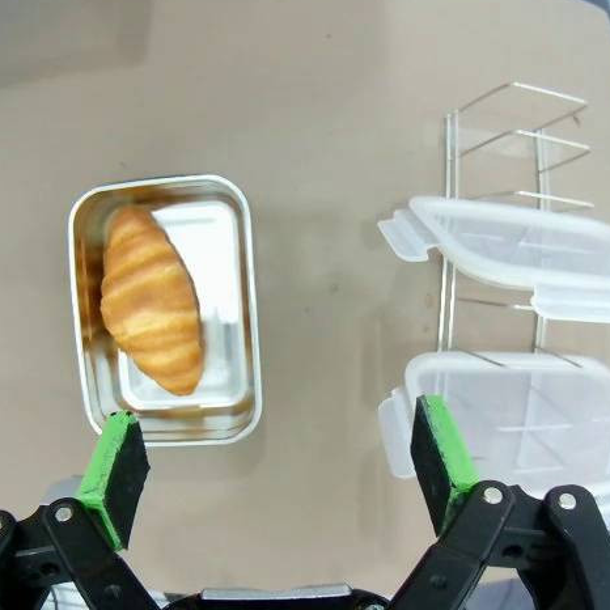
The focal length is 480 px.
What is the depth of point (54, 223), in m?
0.364
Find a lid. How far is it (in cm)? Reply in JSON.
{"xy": [597, 262], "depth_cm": 24.8}
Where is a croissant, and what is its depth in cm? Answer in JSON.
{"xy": [148, 296], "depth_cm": 32.3}
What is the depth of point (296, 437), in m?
0.382
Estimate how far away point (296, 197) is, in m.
0.362
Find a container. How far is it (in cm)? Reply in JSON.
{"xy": [200, 211], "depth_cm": 36.3}
